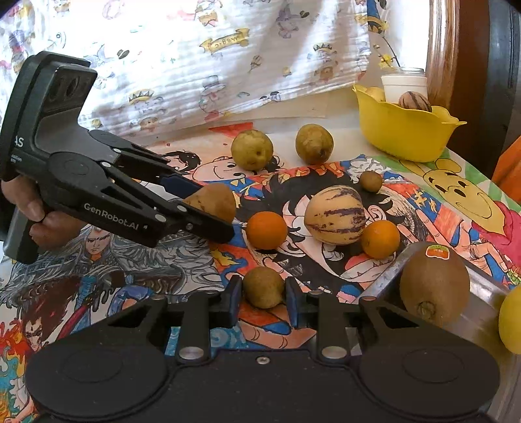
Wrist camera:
Comparing the yellow bowl @ (x=404, y=130) with the striped melon @ (x=335, y=215), the nearer to the camera is the striped melon.
For the striped melon @ (x=335, y=215), the width is 5.0 cm.
The straight-line distance between the small brown fruit @ (x=263, y=291) and the striped melon @ (x=335, y=215) is 8.3 cm.
